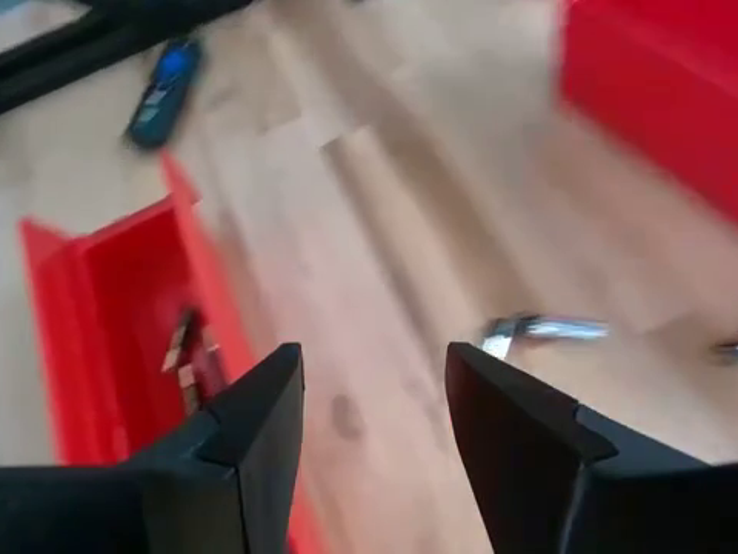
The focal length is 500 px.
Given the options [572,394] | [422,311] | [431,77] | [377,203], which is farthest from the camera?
[431,77]

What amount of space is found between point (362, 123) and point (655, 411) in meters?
0.305

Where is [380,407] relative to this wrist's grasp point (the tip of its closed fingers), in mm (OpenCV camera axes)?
(4, 66, 218)

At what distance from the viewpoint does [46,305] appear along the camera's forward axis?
29.4cm

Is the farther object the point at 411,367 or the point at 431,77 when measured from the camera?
the point at 431,77

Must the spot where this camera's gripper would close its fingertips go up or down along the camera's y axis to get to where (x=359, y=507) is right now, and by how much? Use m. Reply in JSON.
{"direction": "down", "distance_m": 0.121}

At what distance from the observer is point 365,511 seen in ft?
0.990

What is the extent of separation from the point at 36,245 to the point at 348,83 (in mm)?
292

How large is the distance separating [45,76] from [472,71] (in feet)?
1.454

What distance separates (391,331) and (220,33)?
38.0 centimetres

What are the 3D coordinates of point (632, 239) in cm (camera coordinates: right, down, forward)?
(18.2, -2.6, 35.7)

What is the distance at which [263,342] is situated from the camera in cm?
35.7

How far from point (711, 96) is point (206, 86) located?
0.410m

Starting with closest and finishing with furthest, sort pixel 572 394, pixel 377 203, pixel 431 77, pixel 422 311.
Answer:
1. pixel 572 394
2. pixel 422 311
3. pixel 377 203
4. pixel 431 77

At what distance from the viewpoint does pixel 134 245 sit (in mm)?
369

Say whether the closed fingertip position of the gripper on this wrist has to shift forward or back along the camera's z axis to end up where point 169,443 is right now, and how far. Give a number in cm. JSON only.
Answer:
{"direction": "back", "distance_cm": 4.9}

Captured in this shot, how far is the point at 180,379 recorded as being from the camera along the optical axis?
346 millimetres

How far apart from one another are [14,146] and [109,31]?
16.0 centimetres

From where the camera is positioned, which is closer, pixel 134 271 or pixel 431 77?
pixel 134 271

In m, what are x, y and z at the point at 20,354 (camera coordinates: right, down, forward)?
(-0.278, 0.062, 0.378)

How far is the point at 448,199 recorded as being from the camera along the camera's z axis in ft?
1.284

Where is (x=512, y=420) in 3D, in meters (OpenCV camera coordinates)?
(0.022, 0.022, 0.077)

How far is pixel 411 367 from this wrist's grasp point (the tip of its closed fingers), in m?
0.232

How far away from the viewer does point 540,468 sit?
0.070 meters

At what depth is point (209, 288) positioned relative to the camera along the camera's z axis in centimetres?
29.1

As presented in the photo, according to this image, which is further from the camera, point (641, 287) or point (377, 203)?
point (377, 203)

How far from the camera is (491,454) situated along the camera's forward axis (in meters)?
0.085
